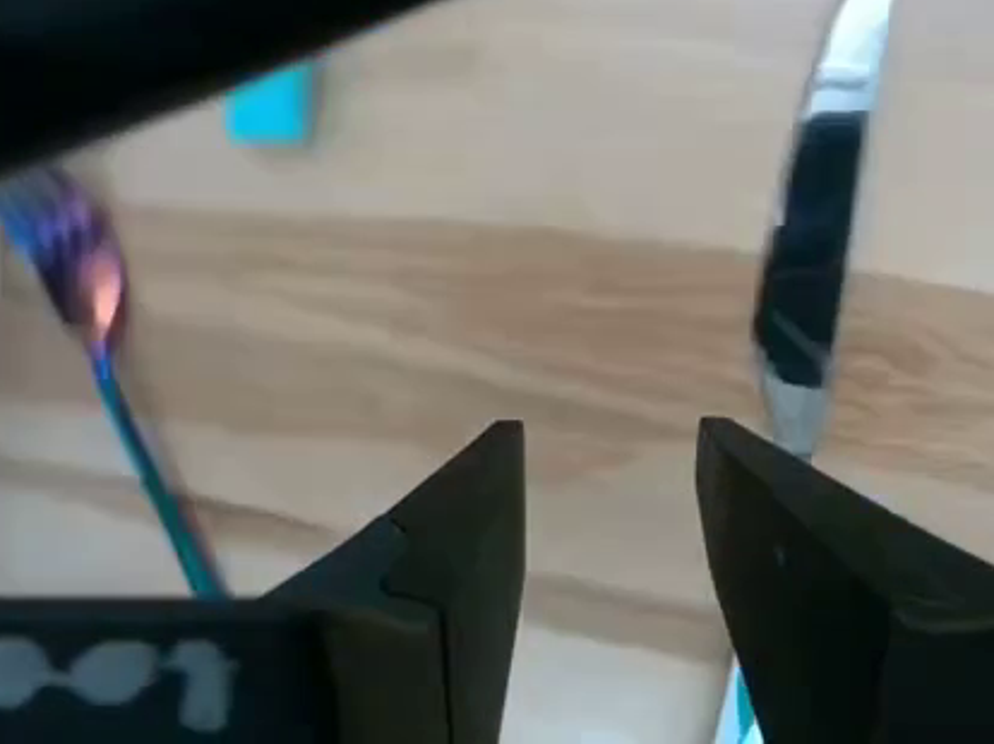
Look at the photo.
Prompt: Hey, are your fingertips off to the left of the teal-handled knife seen at column 817, row 241? (yes/no)
Response: Yes.

Prompt: The teal-handled knife seen at column 817, row 241 is the destination. Which way should the teal-handled fork seen at column 111, row 382 be pushed: left or right?
Response: Right.

Prompt: Down or up in the picture: which way must the teal-handled knife seen at column 817, row 241 go to end up at the teal-handled fork seen at column 111, row 382?
Response: Down.

